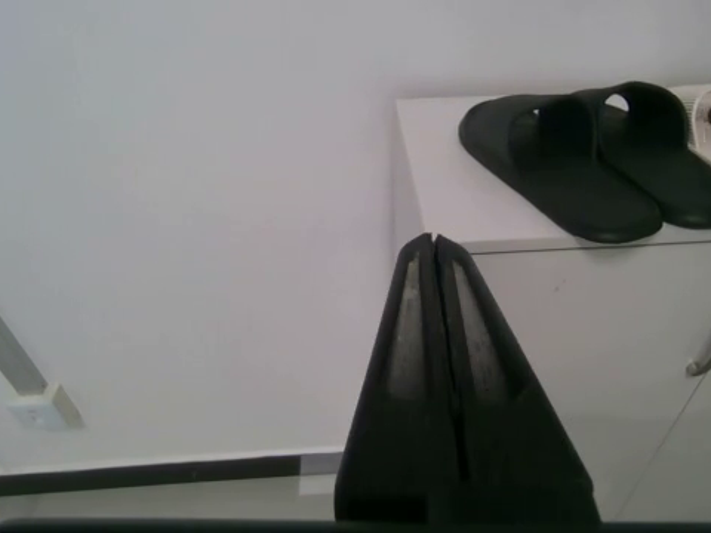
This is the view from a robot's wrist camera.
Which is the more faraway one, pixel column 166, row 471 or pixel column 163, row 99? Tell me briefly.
Pixel column 166, row 471.
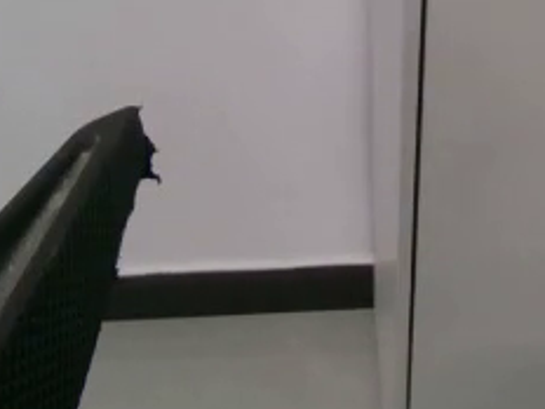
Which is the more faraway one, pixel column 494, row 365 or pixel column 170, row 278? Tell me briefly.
Pixel column 170, row 278.
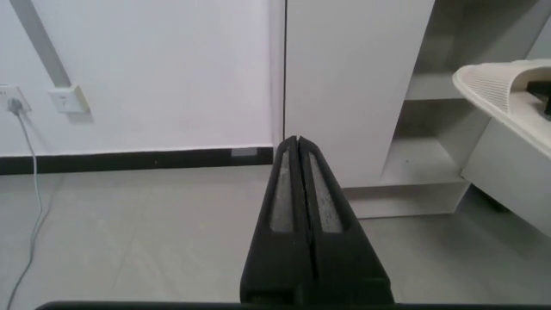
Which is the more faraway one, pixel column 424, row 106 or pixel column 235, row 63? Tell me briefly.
Pixel column 424, row 106.
